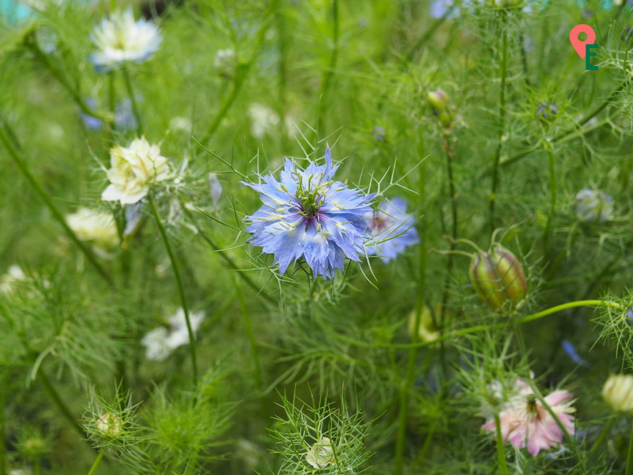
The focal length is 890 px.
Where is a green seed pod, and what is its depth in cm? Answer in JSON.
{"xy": [499, 278], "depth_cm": 31.4}
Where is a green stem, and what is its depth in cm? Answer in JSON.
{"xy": [485, 327], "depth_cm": 30.7}
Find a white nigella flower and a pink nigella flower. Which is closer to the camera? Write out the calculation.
White nigella flower: pixel (123, 40), depth ≈ 40.5 cm
Pink nigella flower: pixel (534, 418), depth ≈ 31.3 cm
Comparison: 31.3 < 40.5
Answer: pink nigella flower
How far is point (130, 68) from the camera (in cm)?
40.8
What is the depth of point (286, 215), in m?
0.275
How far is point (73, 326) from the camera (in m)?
0.376
